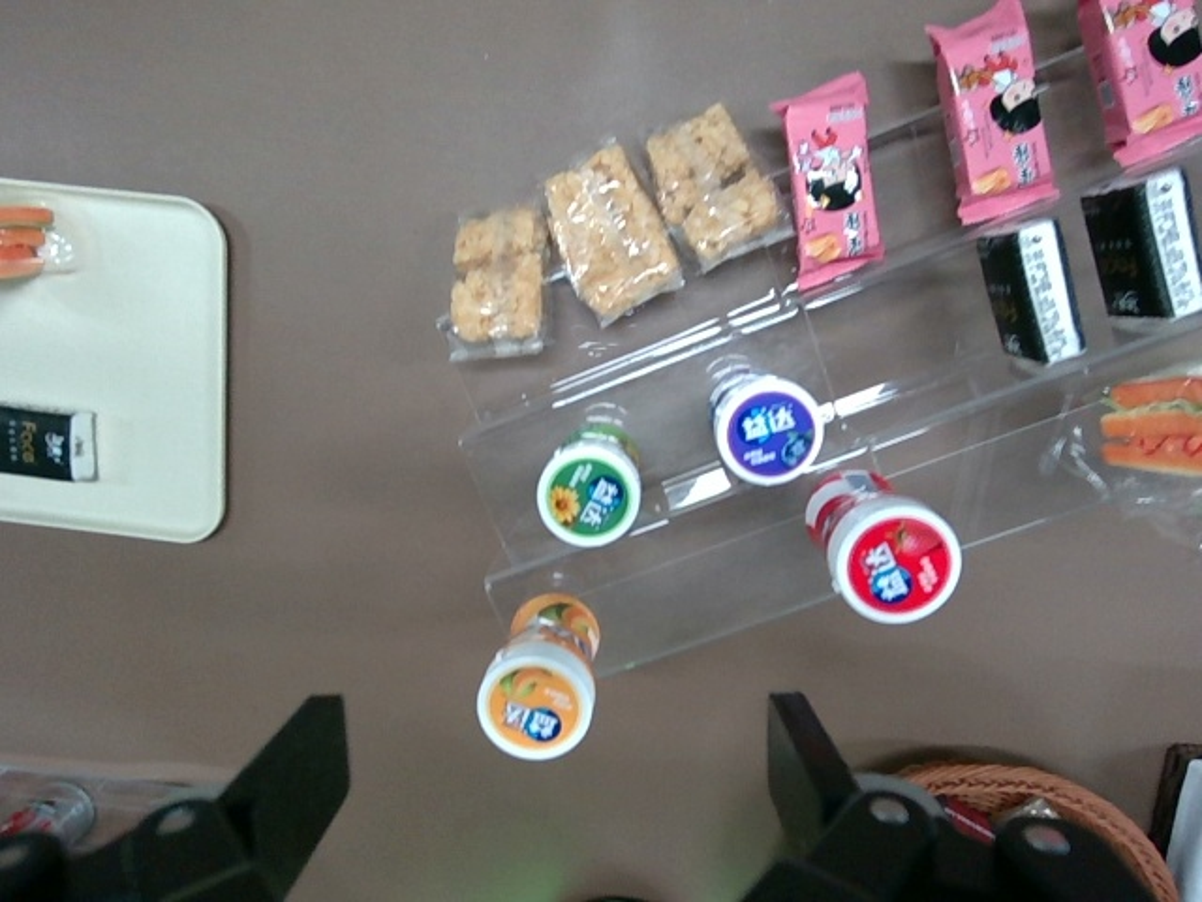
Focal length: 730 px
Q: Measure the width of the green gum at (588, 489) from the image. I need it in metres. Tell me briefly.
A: Measured across, the green gum at (588, 489) comes to 0.059 m.
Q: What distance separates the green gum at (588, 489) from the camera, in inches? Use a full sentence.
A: The green gum at (588, 489) lies at roughly 15.1 in from the camera.
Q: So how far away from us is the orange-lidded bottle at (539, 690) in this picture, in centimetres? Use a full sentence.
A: In camera coordinates, the orange-lidded bottle at (539, 690) has a depth of 33.6 cm.
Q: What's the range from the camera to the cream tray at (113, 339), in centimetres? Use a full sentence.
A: The camera is separated from the cream tray at (113, 339) by 55.7 cm.
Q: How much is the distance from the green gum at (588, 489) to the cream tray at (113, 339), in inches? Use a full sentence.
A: Measured point to point, the green gum at (588, 489) and the cream tray at (113, 339) are 16.8 in apart.
